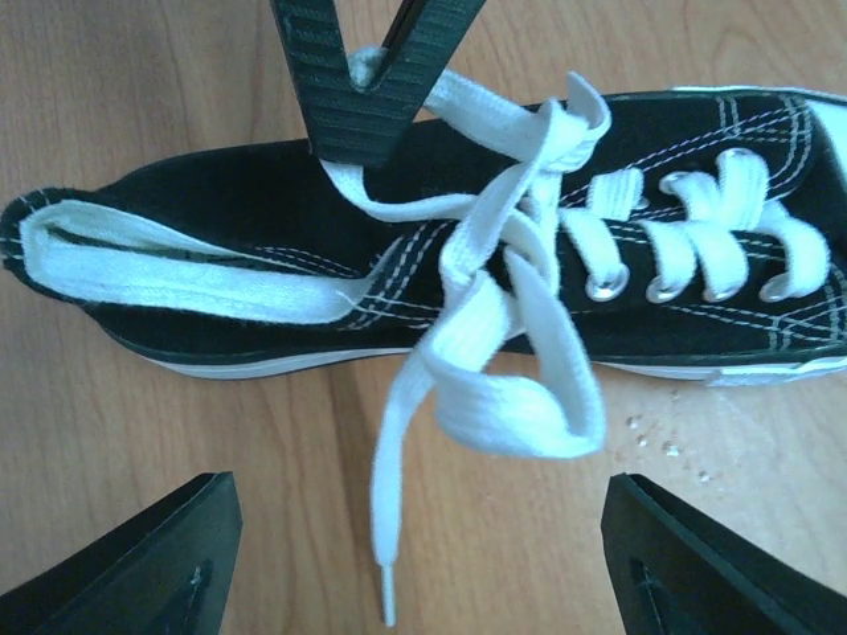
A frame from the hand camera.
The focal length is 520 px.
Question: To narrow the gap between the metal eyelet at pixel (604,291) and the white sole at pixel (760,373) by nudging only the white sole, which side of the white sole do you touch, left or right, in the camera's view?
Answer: right

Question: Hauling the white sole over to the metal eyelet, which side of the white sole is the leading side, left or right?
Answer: left

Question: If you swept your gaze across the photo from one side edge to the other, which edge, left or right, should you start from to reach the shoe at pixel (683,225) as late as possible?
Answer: left

